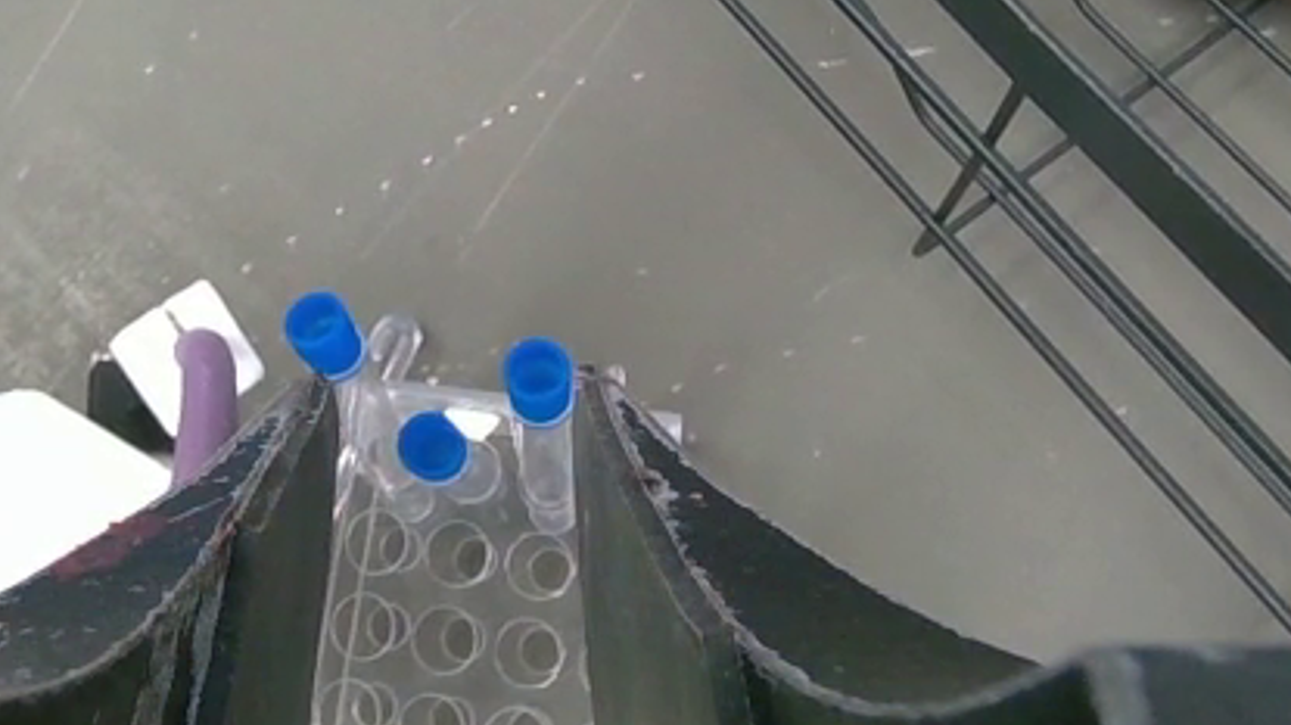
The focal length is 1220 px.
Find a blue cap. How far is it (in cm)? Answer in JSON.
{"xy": [536, 362], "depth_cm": 23.1}
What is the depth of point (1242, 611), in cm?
27.8
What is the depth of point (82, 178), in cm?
35.6
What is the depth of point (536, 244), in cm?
32.9
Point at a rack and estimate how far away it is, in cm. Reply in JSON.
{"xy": [1264, 393], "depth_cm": 29.0}
